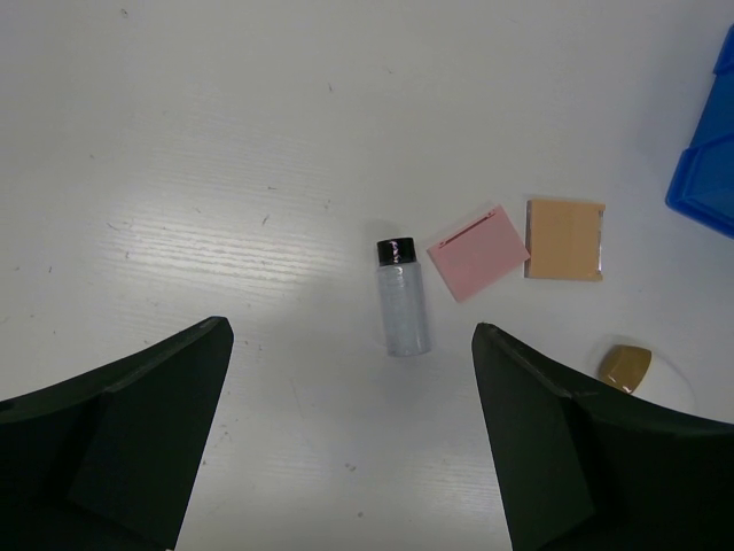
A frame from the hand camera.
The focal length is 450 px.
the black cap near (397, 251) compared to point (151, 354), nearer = point (151, 354)
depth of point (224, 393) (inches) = 14
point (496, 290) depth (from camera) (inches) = 15
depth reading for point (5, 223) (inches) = 13
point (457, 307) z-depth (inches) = 15
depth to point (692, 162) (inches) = 15
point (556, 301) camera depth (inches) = 15
